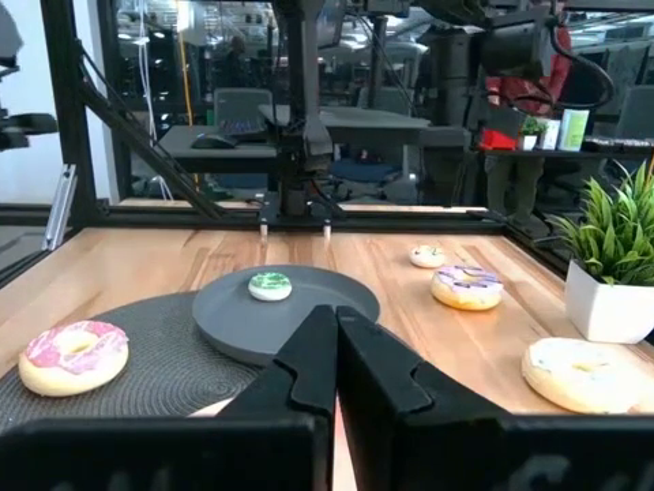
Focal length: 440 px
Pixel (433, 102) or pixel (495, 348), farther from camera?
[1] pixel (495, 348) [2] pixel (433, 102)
2
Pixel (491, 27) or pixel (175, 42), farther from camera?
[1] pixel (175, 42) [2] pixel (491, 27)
1
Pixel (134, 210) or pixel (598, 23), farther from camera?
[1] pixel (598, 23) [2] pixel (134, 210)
1
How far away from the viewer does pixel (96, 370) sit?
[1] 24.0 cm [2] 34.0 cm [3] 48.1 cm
2
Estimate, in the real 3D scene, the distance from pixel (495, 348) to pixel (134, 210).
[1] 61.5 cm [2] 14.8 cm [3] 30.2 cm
1
